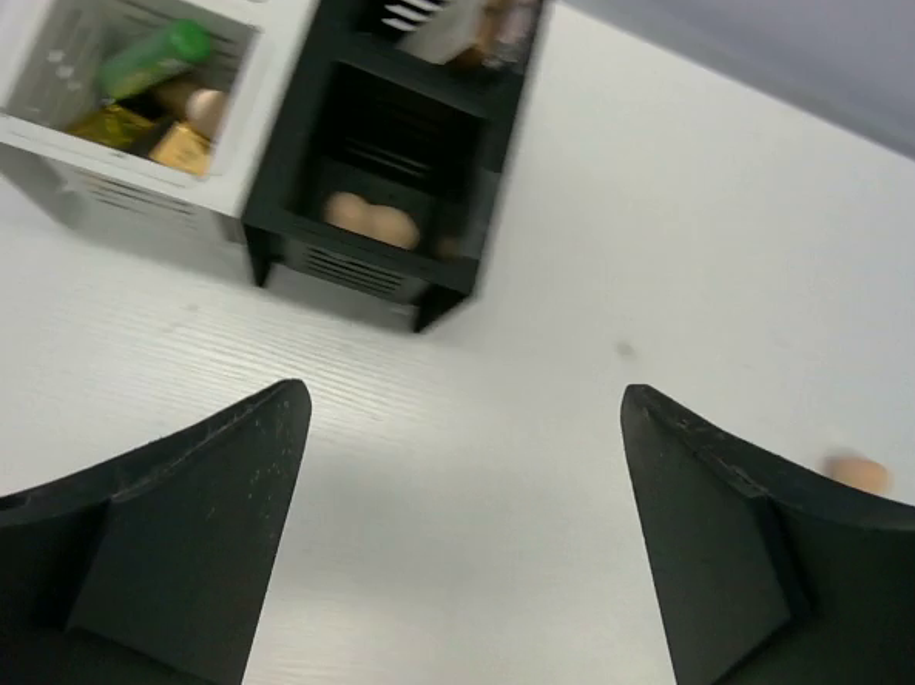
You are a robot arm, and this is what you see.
1. Measured only along the gripper's pointing direction, how far away from the fingertips is the green tube?
1) 18mm
2) 81mm
3) 175mm
4) 38mm
3
2. Identify whether the green tube is left or right of the gripper in the image.
1) left
2) right
1
3. If the end effector travels 400mm straight along where it's pointed, does it stop short of the black slatted plastic organizer bin at (392, 128)?
1) Yes
2) No
2
4. quick check: the black slatted plastic organizer bin at (392, 128) left or right of the tool tip
1) right
2) left
2
